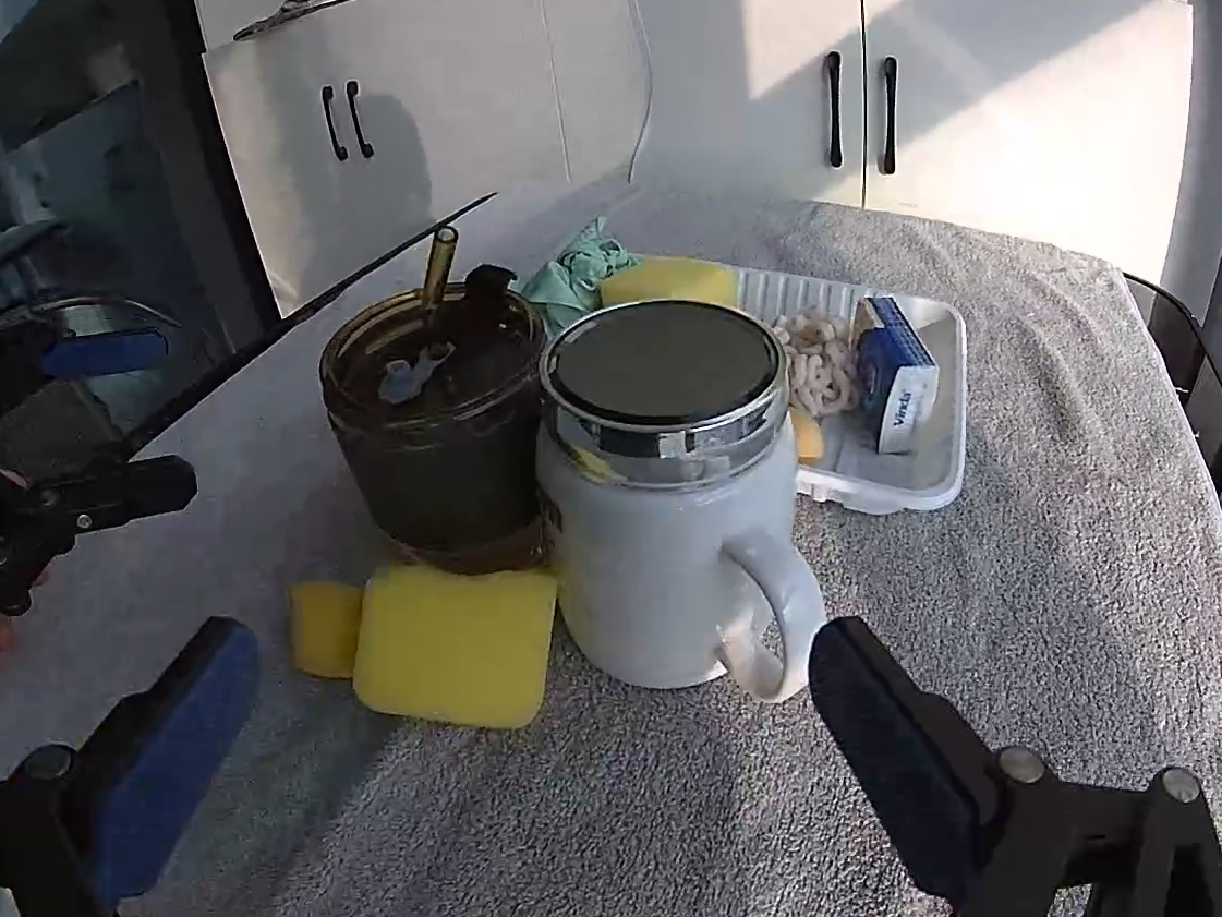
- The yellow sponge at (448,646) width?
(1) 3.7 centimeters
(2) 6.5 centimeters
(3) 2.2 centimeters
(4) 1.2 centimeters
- 2
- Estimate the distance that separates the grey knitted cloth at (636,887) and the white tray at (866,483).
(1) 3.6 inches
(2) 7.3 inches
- 2
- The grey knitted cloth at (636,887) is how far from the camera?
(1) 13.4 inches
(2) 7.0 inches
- 2
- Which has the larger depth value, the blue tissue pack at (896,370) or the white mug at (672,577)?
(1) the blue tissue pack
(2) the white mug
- 1
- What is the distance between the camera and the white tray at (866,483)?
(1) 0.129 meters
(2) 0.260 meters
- 2
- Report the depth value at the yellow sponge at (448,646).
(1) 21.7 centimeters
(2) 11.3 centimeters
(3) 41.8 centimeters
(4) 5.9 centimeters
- 1
